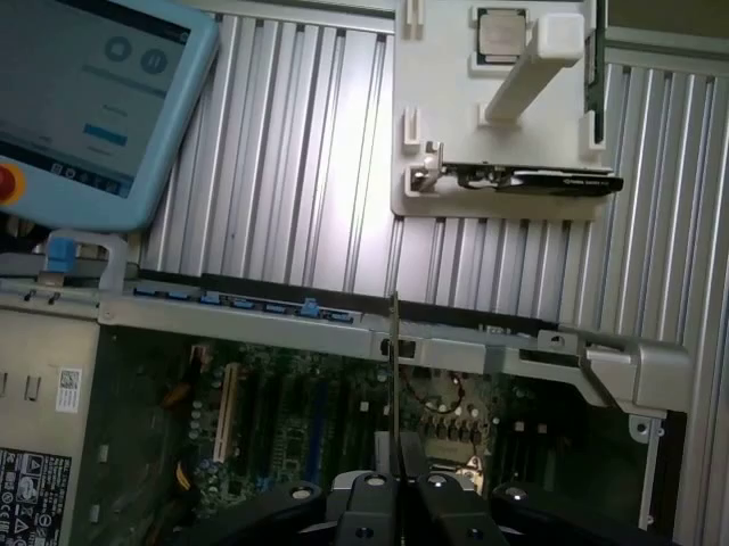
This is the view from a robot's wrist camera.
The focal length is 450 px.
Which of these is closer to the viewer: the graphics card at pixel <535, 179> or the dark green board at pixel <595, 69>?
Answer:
the graphics card
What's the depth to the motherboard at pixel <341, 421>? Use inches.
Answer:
16 in
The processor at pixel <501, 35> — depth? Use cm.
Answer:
41 cm
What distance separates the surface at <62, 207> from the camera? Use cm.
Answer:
39 cm
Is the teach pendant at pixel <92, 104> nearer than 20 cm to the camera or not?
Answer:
no
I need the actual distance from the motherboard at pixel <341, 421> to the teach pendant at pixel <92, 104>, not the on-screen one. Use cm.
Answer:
36 cm
